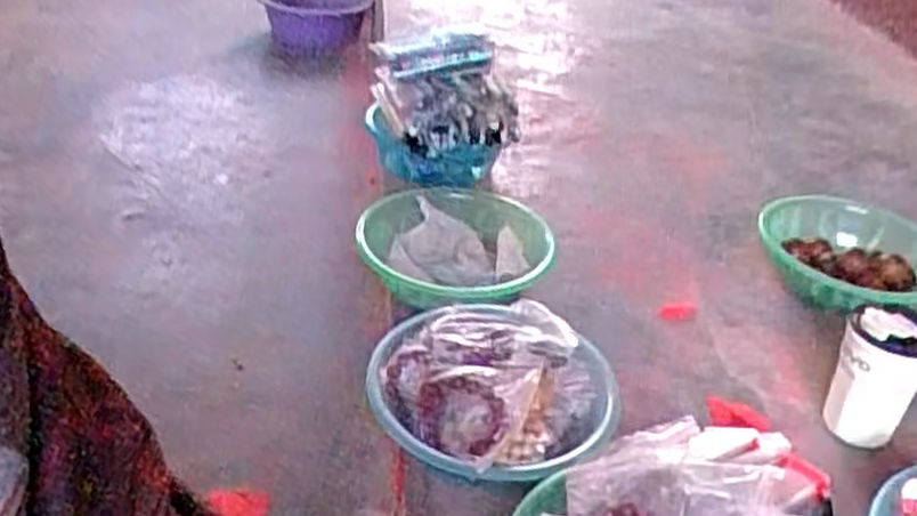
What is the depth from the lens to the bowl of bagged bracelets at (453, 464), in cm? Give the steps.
Opposite edges: (365, 393), (619, 393)
Physical size across the line of sight ~ 25.0 cm
Size in the image = 619 - 365 = 254 px
Focal length ~ 910 px
Depth = focal length * physical size / size in the image = 910 * 25.0 / 254 = 89.6 cm
